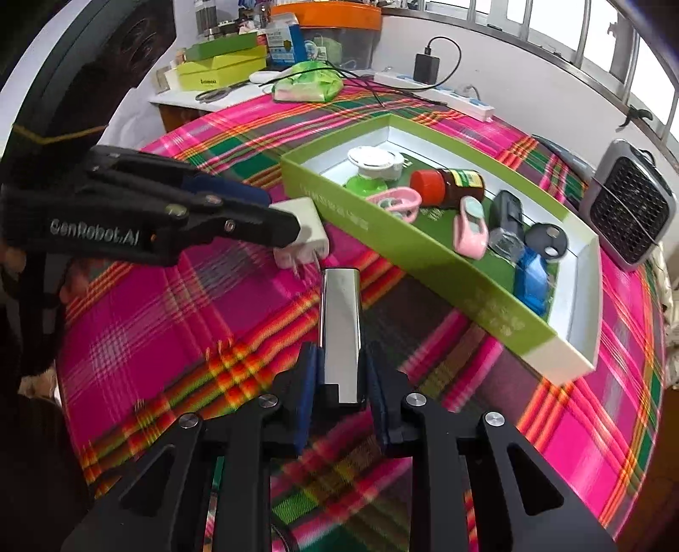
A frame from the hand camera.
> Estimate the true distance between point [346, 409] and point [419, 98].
513 millimeters
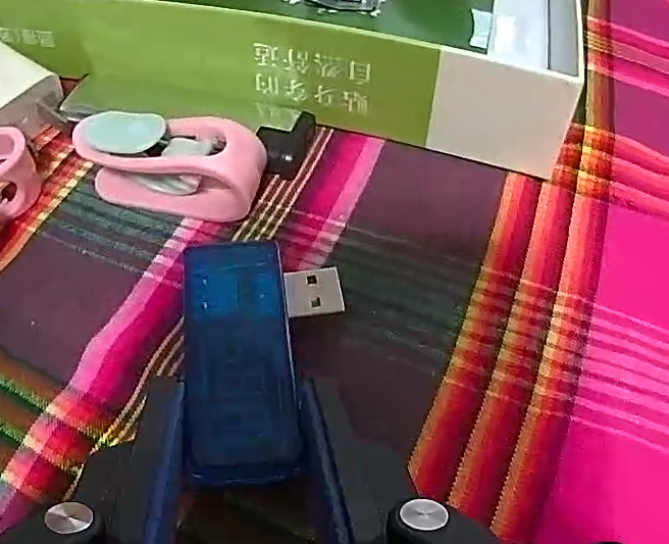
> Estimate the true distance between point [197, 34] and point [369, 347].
97 millimeters
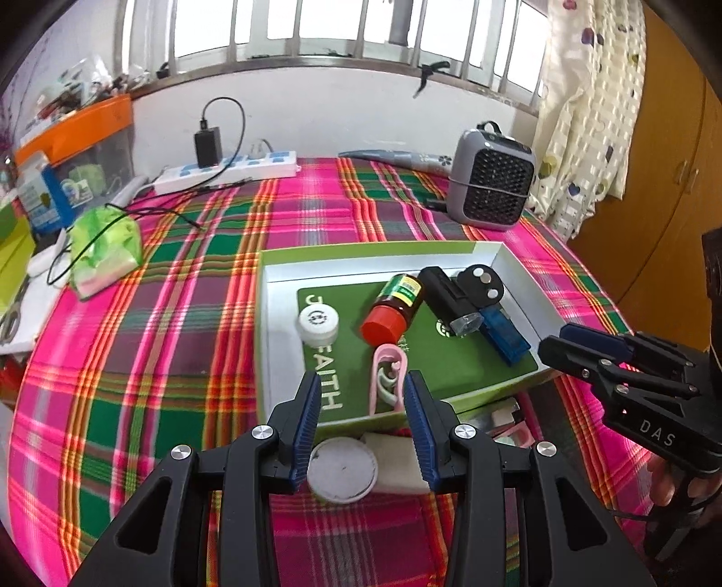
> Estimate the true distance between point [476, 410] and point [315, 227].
246 millimeters
